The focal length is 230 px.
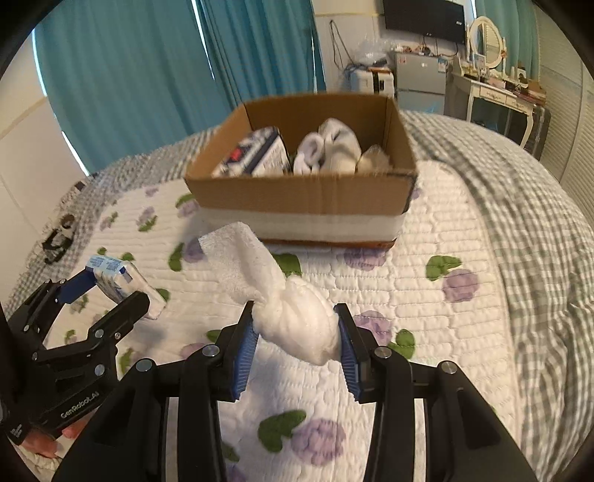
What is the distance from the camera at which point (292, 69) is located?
5.118ft

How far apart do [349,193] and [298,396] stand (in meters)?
0.176

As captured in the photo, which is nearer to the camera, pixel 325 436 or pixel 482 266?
pixel 325 436

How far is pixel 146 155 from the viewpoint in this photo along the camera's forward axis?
60.6 centimetres

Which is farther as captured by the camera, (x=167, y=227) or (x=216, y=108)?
(x=216, y=108)

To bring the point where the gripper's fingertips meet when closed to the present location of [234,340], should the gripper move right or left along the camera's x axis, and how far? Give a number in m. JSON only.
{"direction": "left", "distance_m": 0.025}

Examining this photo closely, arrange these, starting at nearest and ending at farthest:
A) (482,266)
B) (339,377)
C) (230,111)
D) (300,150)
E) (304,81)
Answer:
(339,377) → (482,266) → (300,150) → (304,81) → (230,111)

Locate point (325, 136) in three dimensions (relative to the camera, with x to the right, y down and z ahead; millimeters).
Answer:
(37, -146, 272)

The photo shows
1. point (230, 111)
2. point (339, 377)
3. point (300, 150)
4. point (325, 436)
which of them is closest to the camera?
point (325, 436)

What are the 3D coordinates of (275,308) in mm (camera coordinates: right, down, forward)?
(-9, 27, 101)

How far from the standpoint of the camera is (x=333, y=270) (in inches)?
9.61

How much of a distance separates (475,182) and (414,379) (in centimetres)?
33.1

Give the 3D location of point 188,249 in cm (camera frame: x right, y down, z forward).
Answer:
(-15.2, 0.1, 29.9)

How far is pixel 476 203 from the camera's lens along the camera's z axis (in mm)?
240

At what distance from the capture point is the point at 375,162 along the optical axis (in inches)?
9.87

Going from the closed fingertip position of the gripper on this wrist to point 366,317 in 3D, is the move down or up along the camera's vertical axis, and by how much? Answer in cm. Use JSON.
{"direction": "down", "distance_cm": 3.0}

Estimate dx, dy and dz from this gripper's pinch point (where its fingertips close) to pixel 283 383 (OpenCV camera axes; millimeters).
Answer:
(-13, 80, 45)

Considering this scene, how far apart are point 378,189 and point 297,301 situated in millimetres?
119

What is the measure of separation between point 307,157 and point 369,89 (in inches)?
57.49

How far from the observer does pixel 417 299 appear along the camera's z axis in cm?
20.9

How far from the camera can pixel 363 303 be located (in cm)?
22.0

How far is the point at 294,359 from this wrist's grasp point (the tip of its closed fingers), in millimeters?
87

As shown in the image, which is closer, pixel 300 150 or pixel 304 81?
pixel 300 150

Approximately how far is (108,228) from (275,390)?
493mm

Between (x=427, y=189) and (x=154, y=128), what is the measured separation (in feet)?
4.721

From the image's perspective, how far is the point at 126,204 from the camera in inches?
16.49

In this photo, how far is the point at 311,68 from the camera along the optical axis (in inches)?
59.88
